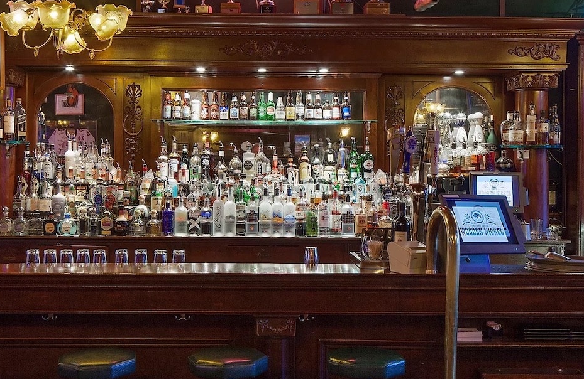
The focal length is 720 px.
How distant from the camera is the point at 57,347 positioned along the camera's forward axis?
10.5ft

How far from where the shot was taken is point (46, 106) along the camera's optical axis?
632cm

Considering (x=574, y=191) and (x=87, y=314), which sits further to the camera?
(x=574, y=191)

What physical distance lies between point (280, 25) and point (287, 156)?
111cm

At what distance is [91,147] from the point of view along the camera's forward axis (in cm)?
627

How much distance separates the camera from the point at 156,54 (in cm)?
598

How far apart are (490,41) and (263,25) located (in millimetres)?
1879

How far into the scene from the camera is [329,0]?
6.39 meters

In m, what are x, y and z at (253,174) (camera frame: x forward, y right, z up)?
(6.10, -0.33, 0.12)

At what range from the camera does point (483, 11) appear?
6580 mm

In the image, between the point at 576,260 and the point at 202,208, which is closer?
the point at 576,260

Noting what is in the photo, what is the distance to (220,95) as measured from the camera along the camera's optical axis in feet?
20.6

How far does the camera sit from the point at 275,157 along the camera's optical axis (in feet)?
20.0

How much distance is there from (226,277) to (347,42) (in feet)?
11.2

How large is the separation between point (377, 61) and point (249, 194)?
1.54 metres

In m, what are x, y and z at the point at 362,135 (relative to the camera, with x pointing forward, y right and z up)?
(6.36, 0.61, 0.47)

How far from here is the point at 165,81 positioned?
245 inches

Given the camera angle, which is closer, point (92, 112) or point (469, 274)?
point (469, 274)

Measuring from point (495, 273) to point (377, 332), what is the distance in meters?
0.58

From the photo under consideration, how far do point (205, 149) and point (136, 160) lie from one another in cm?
60

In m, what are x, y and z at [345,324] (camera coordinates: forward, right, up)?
(3.19, 0.24, -0.61)
